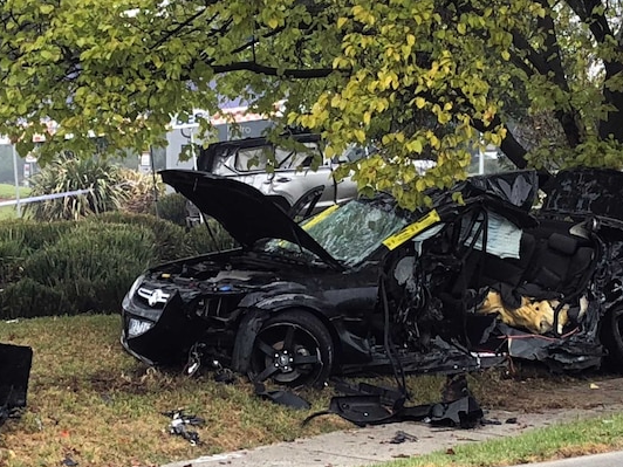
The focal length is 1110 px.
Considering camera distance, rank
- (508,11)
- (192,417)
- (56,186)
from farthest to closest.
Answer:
(56,186) → (508,11) → (192,417)

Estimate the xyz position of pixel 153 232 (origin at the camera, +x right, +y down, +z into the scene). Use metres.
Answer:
(-2.14, -0.02, 15.23)

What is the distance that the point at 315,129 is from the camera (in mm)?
8960

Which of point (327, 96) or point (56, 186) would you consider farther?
point (56, 186)

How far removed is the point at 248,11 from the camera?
9.56 meters

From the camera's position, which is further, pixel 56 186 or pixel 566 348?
pixel 56 186

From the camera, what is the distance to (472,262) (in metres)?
9.35

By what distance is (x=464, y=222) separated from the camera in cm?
925

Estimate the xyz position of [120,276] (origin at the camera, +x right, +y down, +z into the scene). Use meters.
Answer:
(-2.16, 0.49, 12.63)

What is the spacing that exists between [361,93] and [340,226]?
1985mm

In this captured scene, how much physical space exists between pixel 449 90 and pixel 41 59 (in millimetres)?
3478

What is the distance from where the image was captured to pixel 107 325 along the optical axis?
36.2ft

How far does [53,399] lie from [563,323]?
4.33 m

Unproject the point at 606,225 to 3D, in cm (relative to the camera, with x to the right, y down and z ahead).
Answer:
(265, -7, 990)

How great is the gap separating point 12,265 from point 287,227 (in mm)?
5779

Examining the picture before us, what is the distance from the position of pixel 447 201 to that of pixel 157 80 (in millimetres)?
2788

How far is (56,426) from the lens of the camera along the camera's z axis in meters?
7.56

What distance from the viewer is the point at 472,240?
9265 millimetres

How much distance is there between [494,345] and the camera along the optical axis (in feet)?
30.6

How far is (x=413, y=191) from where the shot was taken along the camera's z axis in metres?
8.53

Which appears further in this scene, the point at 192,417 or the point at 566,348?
the point at 566,348

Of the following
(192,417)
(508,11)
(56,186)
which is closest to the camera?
(192,417)

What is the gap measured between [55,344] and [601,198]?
5.31 meters
